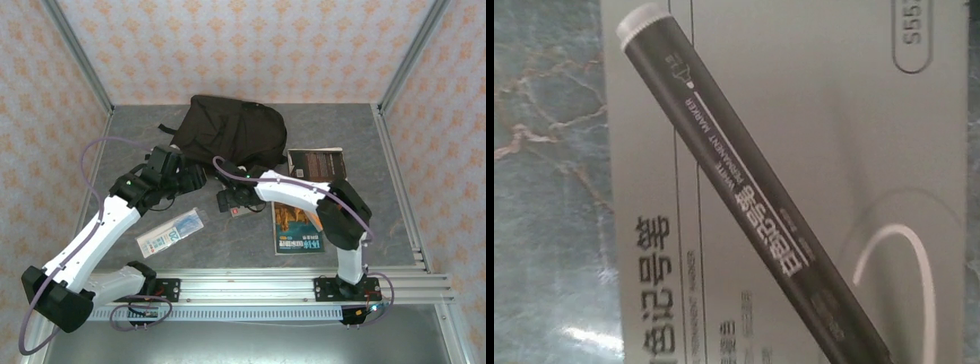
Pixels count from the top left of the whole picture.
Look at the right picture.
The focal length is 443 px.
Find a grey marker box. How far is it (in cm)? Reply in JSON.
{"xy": [785, 179], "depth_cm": 10.4}
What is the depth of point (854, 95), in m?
0.101
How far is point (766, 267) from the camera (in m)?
0.106
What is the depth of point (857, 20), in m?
0.100
